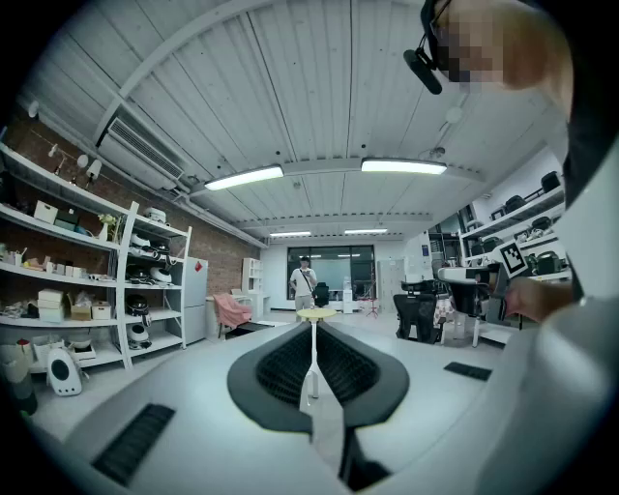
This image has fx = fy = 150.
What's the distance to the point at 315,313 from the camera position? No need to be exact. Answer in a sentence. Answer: The picture puts the point at 315,313 at a depth of 205 centimeters.
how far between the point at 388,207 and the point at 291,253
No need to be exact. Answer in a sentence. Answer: The segment joining the point at 388,207 and the point at 291,253 has a length of 403 centimeters.
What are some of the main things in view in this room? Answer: Shelves, ceiling lights, people, chairs, a white surface
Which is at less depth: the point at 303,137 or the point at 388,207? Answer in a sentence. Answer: Of the two, the point at 303,137 and the point at 388,207, the one nearest the camera is the point at 303,137.
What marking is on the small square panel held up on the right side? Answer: It has a black-and-white, blocky marker pattern with a white border.
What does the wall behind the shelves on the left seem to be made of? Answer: Brick
